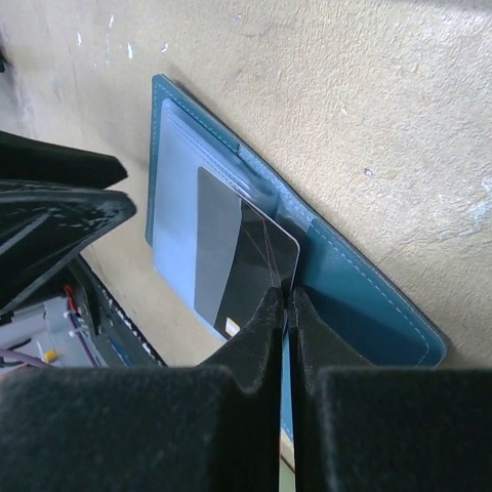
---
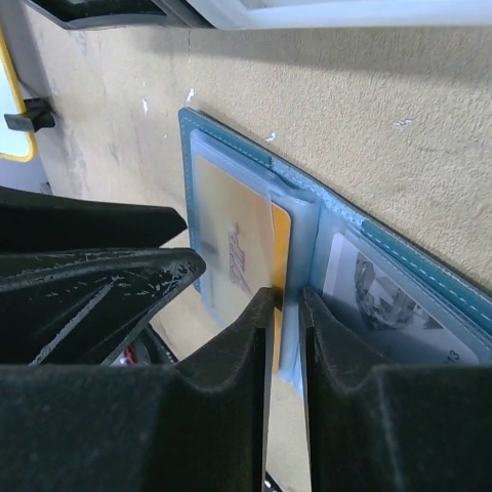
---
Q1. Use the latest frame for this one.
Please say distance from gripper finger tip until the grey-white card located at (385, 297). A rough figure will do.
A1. 46 millimeters

